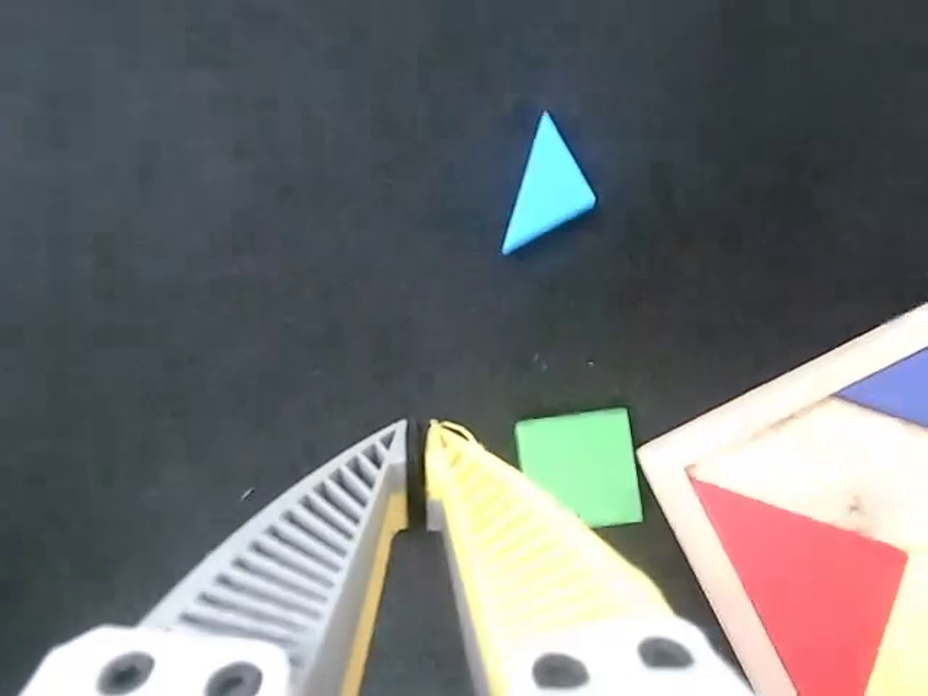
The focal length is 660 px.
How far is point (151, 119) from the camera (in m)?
0.23
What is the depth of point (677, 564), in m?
0.21
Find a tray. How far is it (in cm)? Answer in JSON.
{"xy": [682, 442], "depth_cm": 20.9}
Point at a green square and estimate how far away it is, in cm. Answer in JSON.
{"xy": [580, 464], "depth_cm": 20.8}
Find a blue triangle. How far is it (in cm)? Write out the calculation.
Position in the image: (550, 186)
Edge pixels: (521, 182), (595, 204)
Apparent size = √((595 − 521)² + (204 − 182)²) = 77 px
Real size ≈ 2.5 cm
Depth = focal length × real size ÷ apparent size = 660 × 2.5 ÷ 77 = 21.4 cm
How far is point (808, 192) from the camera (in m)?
0.21
